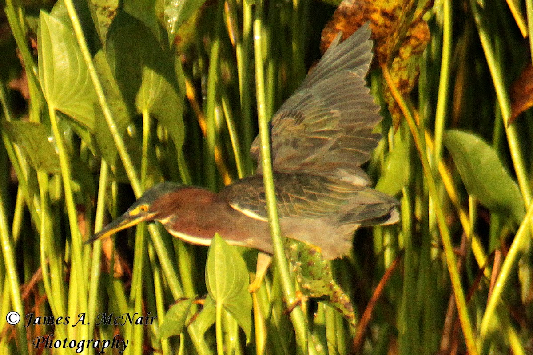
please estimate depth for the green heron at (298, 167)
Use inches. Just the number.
43.7
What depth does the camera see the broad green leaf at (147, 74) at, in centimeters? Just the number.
102.1
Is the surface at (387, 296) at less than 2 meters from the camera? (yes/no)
yes
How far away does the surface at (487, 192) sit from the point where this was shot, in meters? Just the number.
1.058
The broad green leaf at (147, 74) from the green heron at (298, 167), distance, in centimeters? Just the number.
23.0
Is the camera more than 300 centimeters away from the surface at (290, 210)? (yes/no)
no
